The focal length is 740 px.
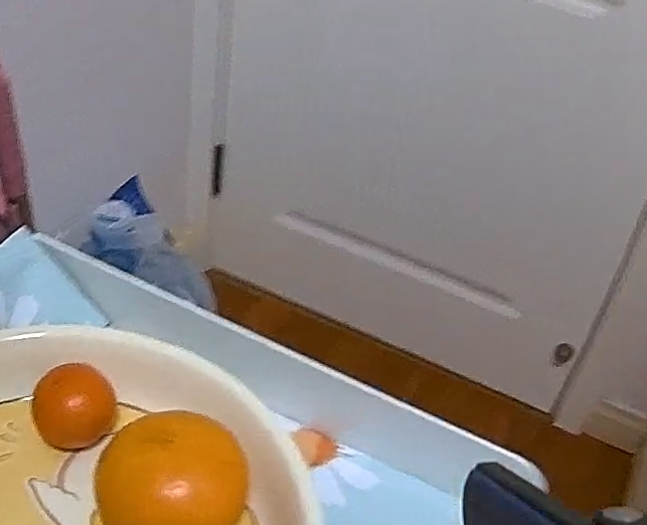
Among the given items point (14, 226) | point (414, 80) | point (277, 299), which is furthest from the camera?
point (277, 299)

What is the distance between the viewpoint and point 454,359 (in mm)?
1461

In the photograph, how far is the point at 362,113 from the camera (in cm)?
126.2

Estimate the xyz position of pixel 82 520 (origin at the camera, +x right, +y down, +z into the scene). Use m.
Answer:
(-0.095, 0.104, 0.279)

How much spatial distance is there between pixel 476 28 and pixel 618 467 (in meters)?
0.853

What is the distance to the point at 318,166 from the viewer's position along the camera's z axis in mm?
1361

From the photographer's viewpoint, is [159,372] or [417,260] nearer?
[159,372]

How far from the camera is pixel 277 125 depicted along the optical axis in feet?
4.434

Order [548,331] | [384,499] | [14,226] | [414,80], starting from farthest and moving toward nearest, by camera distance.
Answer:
1. [548,331]
2. [414,80]
3. [14,226]
4. [384,499]

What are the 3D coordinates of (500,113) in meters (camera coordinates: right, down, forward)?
(0.284, -0.235, 1.154)

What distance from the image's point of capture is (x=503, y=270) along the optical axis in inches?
51.08

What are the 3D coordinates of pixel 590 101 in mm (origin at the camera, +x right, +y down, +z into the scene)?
(410, -244, 1075)

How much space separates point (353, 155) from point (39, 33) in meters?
0.584

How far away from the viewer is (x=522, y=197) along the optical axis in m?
1.211

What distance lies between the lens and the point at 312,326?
1.532 m

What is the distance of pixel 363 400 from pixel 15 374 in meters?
0.156

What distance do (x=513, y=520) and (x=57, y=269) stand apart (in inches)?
11.48

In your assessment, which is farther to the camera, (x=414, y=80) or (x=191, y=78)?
(x=191, y=78)

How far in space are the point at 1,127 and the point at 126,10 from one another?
0.704 m

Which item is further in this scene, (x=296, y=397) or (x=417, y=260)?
(x=417, y=260)

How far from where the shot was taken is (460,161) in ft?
4.032

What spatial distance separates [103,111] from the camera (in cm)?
116.1

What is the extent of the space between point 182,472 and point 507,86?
3.257 ft
